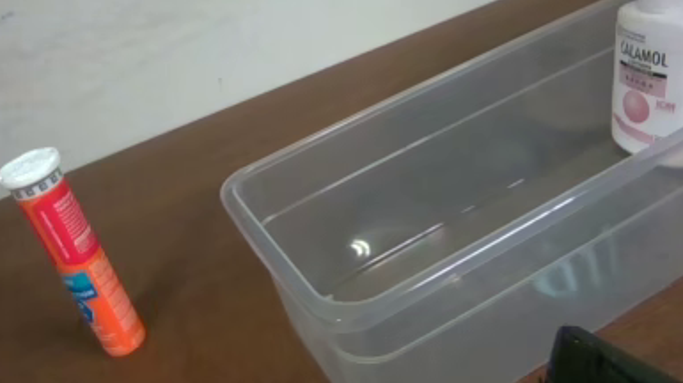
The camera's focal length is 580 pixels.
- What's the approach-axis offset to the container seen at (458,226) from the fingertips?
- Still 24.2 centimetres.
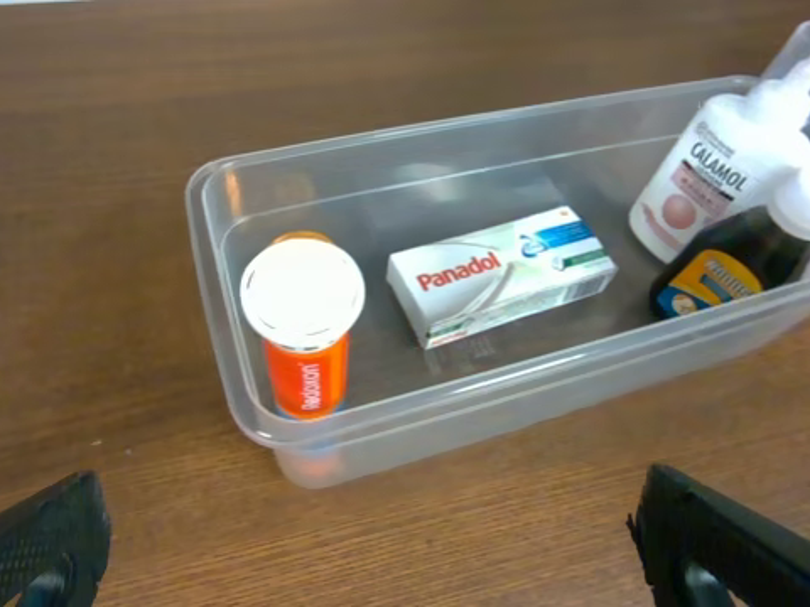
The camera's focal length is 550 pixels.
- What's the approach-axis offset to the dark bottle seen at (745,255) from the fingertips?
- Still 17.7 centimetres.
